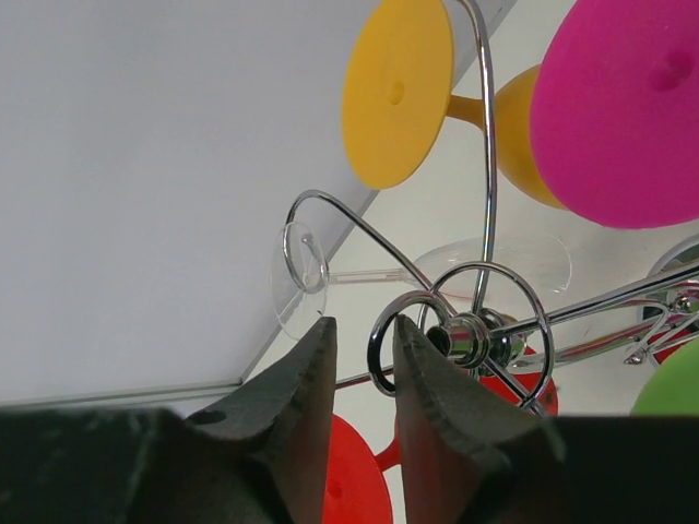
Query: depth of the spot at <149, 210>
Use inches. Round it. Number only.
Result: 27
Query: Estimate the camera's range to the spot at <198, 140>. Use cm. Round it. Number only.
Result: 62
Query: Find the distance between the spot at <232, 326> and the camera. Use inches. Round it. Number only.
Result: 39
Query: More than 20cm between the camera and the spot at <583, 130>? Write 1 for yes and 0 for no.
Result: 0
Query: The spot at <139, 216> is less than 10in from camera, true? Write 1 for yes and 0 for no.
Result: 0
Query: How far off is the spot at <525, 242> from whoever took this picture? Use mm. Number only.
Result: 521
